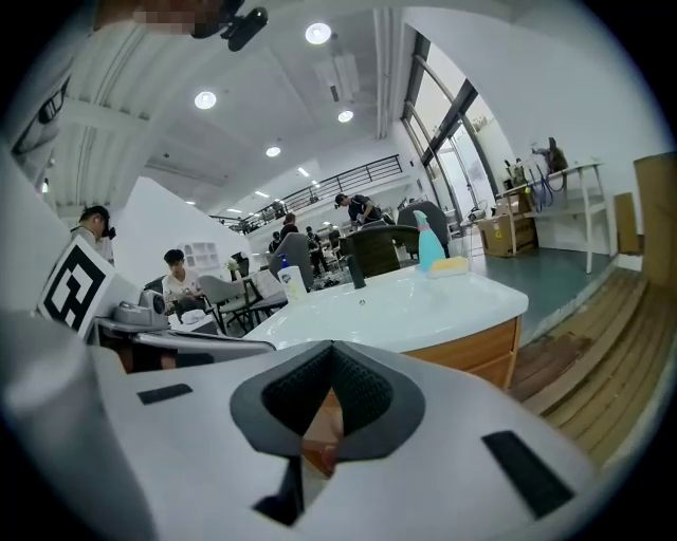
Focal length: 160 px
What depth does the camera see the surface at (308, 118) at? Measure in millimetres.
4384 millimetres
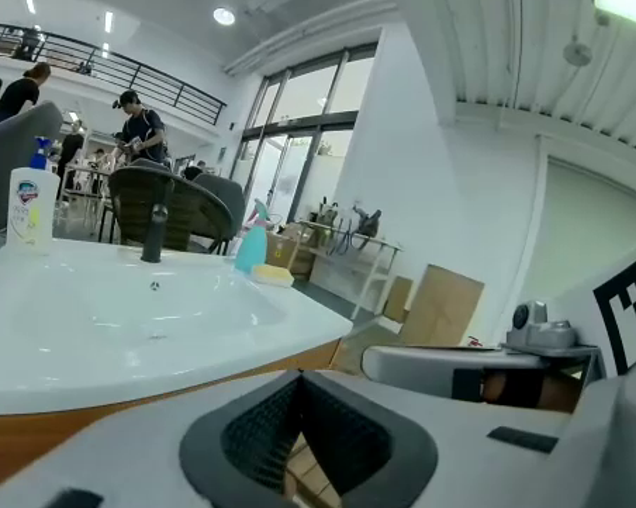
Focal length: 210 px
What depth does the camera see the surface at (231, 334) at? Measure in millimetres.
249 millimetres
